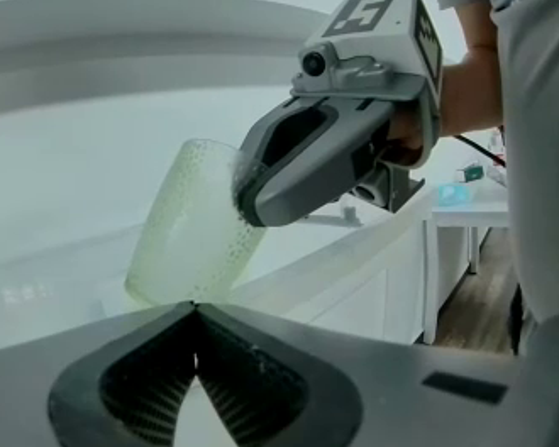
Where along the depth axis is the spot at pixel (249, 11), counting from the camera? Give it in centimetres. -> 44.4 cm.
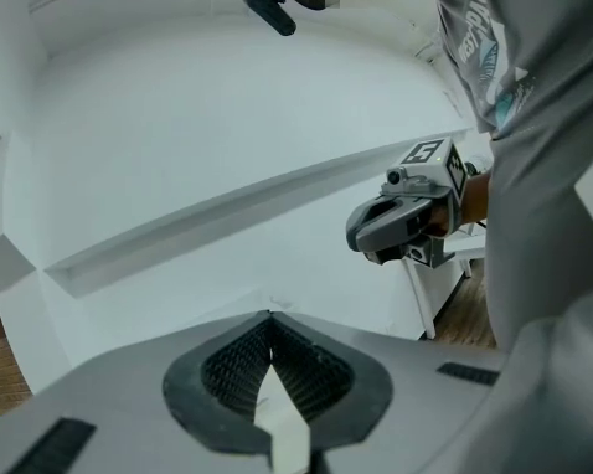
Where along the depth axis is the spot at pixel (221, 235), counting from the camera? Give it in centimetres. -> 78.0 cm.
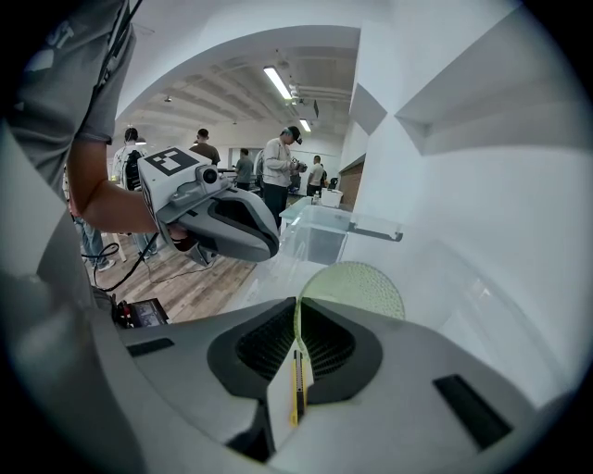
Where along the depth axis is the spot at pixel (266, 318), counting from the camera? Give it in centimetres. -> 7.5 cm.
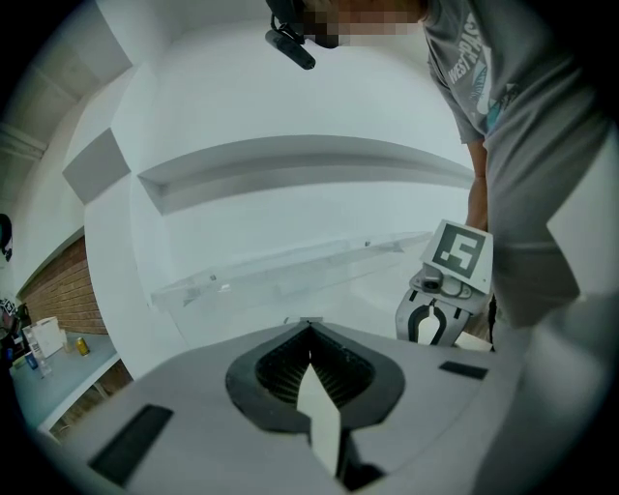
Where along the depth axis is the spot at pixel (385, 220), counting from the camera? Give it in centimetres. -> 75.9 cm.
